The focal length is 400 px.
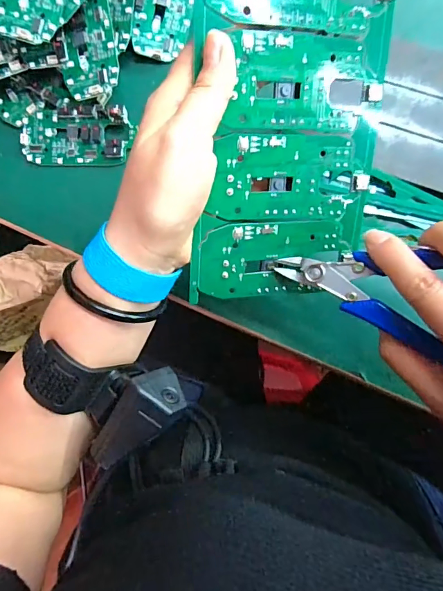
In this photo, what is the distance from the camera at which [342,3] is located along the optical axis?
0.678ft

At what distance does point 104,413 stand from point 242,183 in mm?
157

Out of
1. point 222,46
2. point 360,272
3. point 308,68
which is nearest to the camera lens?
point 222,46

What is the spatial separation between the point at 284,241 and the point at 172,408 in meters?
0.117

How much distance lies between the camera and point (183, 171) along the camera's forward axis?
183 mm

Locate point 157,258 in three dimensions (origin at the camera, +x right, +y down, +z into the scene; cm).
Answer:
(-3.3, -1.9, 20.4)

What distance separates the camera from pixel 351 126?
23.2 centimetres

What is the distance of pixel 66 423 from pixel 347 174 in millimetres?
225

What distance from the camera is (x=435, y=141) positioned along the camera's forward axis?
0.298 metres

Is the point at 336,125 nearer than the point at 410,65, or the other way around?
the point at 336,125

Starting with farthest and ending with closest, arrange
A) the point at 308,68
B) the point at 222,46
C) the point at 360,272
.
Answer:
the point at 360,272, the point at 308,68, the point at 222,46

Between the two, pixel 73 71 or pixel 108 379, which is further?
pixel 73 71

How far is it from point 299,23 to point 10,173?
0.816 ft

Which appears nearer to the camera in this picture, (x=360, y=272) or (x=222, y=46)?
(x=222, y=46)

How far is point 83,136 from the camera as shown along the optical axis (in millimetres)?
312

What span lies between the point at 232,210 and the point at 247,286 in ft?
0.162

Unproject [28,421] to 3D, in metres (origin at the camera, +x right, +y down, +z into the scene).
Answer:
(-0.114, 0.075, 0.231)

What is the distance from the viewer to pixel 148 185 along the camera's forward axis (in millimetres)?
182

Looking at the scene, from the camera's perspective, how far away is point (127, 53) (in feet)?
1.003

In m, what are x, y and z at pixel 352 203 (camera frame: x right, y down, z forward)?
(0.078, -0.056, 0.250)

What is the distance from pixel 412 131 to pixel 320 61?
0.122 meters

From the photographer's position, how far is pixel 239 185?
221 millimetres

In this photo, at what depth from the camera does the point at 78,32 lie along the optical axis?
0.292 meters
